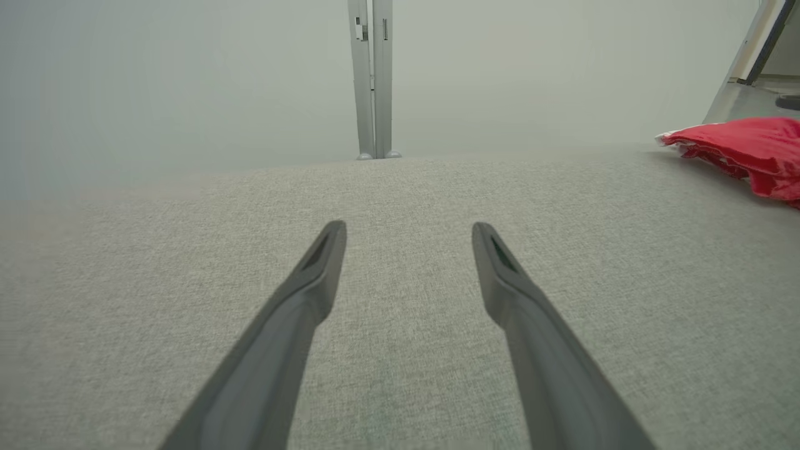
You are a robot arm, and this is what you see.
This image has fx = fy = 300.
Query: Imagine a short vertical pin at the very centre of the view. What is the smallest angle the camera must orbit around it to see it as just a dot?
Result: About 53 degrees
